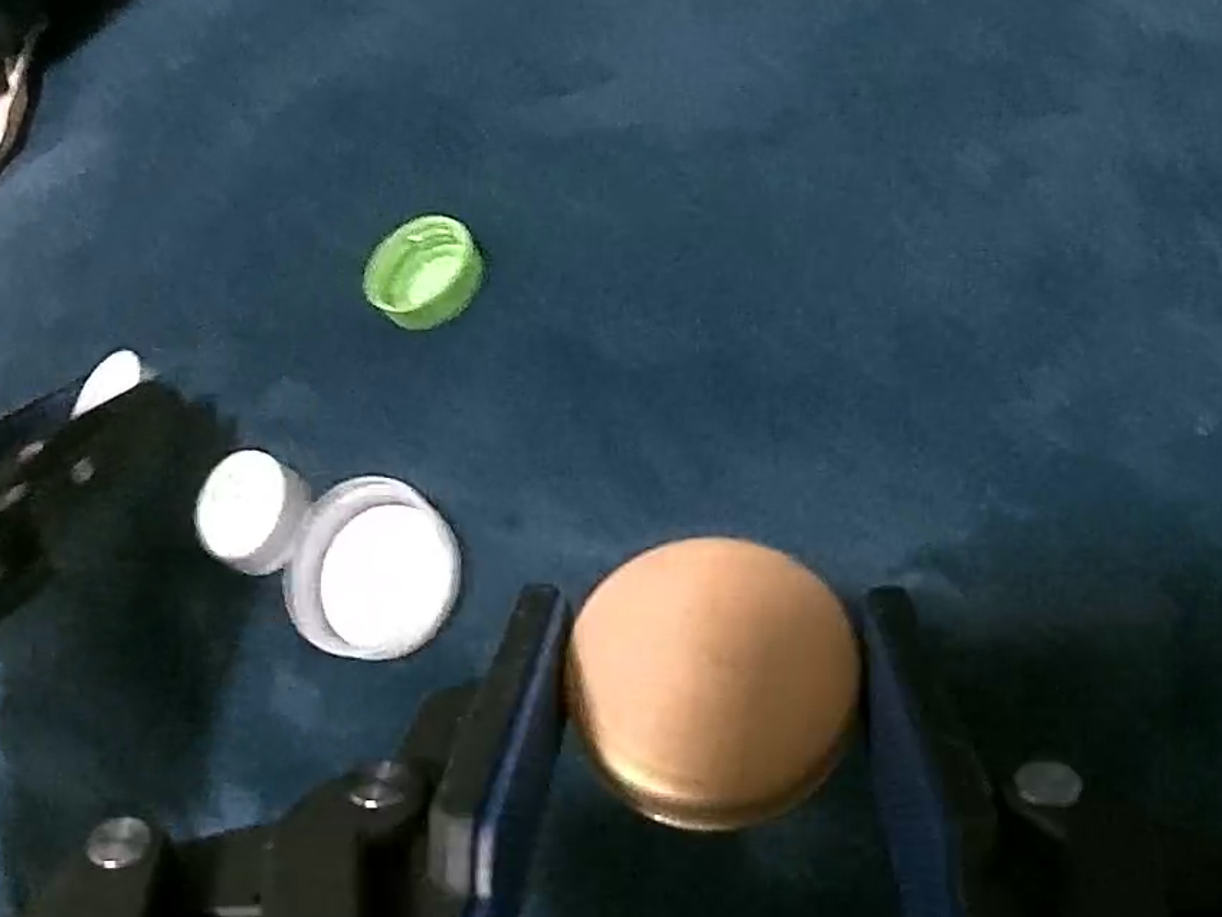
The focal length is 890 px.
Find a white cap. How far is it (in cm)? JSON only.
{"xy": [252, 504], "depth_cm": 19.6}
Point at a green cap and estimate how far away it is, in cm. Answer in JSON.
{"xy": [421, 277], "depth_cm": 21.6}
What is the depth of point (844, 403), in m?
0.18
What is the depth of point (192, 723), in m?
0.19
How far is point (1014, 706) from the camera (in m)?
0.14
